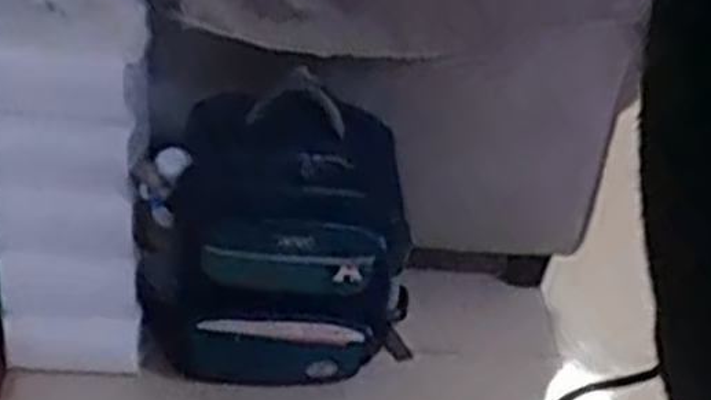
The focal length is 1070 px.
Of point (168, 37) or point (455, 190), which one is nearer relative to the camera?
point (168, 37)

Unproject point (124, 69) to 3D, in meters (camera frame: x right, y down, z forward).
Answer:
(-0.288, -0.163, 1.317)

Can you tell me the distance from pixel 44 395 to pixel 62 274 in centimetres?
17.0

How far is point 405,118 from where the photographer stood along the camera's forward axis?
1.423 meters

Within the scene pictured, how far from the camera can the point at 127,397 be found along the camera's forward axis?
1.488 meters

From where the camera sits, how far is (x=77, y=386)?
1.474 meters

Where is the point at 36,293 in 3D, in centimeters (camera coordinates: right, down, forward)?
(-44.2, 13.0, 145.6)

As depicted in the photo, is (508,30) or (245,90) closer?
(245,90)

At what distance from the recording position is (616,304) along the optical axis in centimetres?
170.0

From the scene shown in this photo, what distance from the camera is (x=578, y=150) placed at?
1.612 meters

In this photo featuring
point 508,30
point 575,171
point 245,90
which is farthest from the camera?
point 575,171

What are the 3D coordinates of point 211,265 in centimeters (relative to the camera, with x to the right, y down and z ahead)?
(-17.5, 8.0, 128.2)

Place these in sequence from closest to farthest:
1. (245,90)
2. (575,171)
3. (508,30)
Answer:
(245,90) → (508,30) → (575,171)

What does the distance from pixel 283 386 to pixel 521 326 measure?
38.4cm

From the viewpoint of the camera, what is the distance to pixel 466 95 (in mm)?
1465

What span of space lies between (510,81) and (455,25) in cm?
14.8

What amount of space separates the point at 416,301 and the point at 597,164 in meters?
0.345

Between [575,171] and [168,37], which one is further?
[575,171]

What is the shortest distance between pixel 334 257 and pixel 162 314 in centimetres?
27.9

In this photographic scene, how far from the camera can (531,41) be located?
1489mm

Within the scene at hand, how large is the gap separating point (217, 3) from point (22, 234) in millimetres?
411

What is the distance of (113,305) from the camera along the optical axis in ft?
4.875

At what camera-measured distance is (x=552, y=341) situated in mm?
1674
